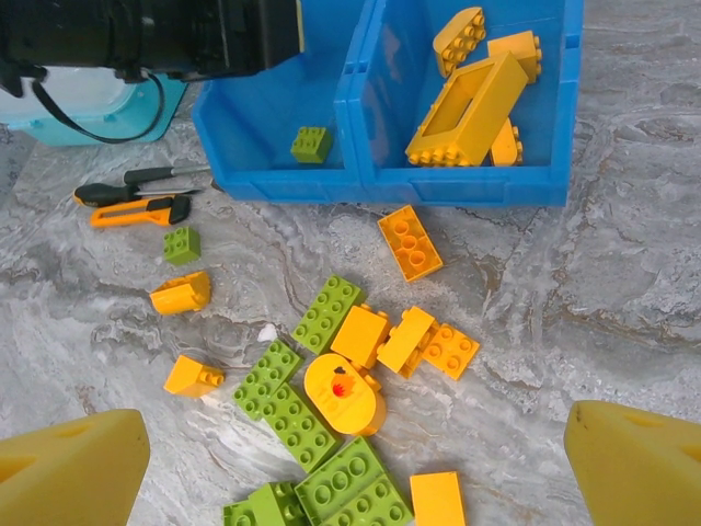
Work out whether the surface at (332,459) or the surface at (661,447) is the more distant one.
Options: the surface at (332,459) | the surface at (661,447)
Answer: the surface at (332,459)
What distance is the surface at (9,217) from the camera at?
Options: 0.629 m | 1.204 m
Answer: 0.629 m
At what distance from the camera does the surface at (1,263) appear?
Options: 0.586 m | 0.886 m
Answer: 0.586 m
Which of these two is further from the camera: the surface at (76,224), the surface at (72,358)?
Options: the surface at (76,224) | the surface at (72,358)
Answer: the surface at (76,224)
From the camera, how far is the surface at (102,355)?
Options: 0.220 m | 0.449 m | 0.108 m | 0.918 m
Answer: 0.449 m
